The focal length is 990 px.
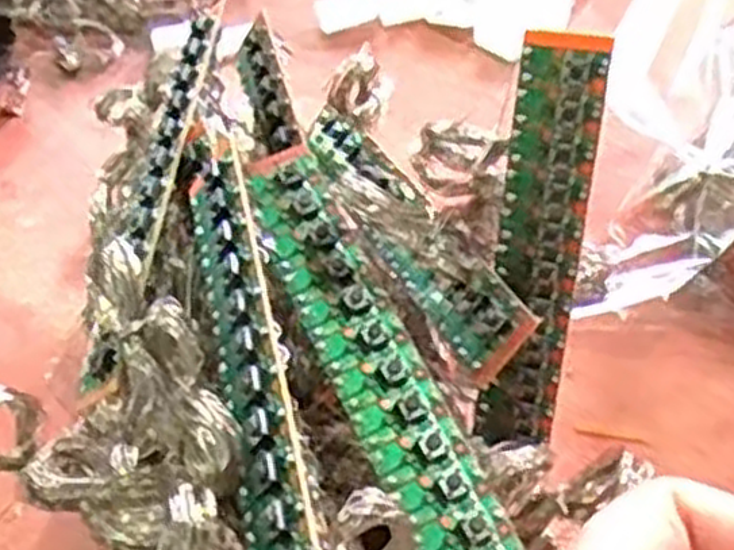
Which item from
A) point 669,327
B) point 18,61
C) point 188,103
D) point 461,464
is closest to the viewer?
point 461,464

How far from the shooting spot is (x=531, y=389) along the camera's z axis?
268 mm

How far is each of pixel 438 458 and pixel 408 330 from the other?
36 mm

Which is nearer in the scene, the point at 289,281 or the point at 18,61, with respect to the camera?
the point at 289,281

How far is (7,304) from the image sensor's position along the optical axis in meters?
0.364

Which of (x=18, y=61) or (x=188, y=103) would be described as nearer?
(x=188, y=103)

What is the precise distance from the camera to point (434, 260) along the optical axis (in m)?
0.244

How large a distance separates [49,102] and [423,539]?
32.2 centimetres

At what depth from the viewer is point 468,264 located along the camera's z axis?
254 millimetres

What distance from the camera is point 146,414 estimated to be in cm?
22.1

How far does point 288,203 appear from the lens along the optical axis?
25.6 centimetres

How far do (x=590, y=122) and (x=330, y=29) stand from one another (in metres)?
0.271

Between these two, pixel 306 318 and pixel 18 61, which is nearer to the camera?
pixel 306 318

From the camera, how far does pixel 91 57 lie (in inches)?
18.74

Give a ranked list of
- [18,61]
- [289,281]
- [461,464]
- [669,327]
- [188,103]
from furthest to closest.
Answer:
[18,61] → [669,327] → [188,103] → [289,281] → [461,464]

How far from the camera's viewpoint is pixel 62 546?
0.295 meters

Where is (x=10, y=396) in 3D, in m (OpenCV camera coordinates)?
(-0.088, 0.030, 0.240)

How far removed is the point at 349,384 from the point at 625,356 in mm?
145

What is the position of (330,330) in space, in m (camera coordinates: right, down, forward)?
(-0.009, 0.013, 0.239)

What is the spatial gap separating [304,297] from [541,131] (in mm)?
71

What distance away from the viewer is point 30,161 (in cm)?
43.2

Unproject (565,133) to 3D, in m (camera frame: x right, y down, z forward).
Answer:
(0.048, -0.034, 0.245)

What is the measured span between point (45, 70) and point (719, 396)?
1.098ft
